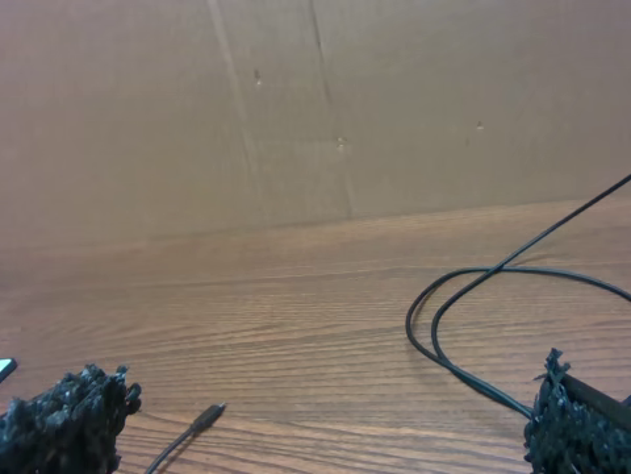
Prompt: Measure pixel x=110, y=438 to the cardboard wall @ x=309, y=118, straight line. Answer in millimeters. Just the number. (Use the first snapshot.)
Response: 565

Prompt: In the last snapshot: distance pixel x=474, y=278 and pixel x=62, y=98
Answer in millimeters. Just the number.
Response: 700

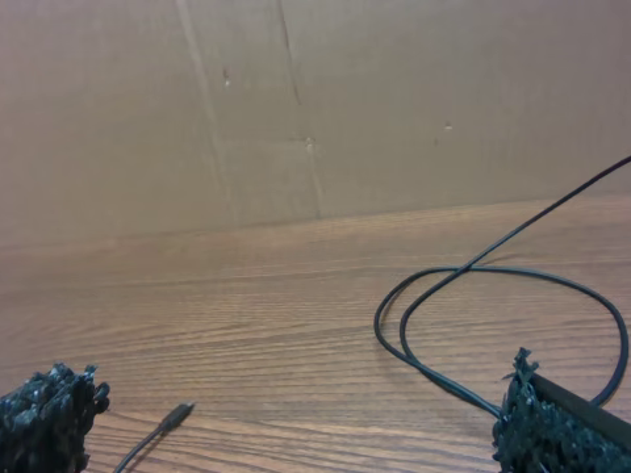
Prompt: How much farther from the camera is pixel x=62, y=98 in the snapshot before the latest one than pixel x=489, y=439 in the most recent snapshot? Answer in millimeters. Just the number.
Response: 435

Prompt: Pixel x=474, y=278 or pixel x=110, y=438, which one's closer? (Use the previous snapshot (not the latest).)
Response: pixel x=110, y=438

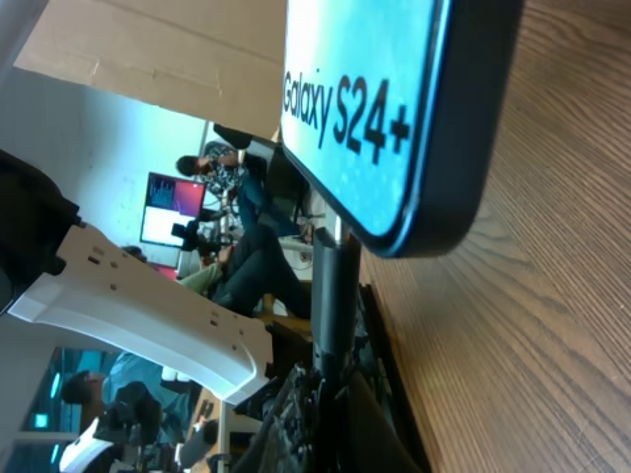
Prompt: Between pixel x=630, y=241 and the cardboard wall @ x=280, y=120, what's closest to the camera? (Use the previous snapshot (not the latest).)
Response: pixel x=630, y=241

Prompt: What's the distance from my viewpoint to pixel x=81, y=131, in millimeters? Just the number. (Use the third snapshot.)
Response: 3733

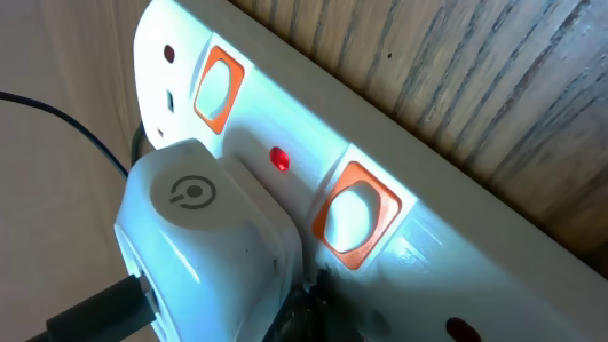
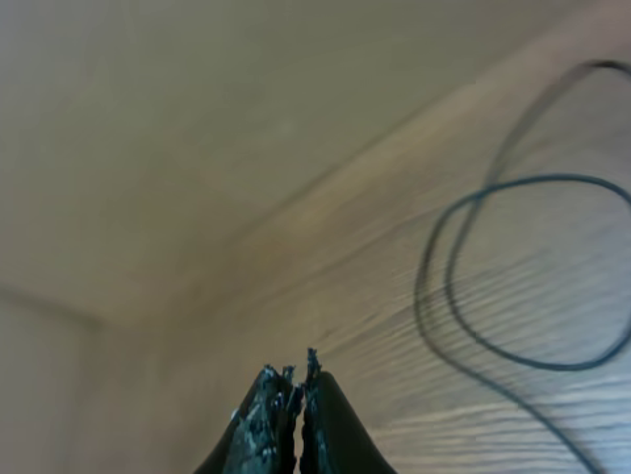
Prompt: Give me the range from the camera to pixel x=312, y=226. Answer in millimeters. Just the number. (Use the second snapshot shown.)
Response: 642

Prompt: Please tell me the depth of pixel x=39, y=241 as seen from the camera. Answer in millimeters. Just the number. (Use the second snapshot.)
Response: 812

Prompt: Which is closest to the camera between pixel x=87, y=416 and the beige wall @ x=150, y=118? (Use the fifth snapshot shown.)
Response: beige wall @ x=150, y=118

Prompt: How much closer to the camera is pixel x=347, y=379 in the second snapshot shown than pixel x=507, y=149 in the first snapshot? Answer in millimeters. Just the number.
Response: 201

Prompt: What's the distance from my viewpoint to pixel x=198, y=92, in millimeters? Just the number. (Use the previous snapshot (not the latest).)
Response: 110

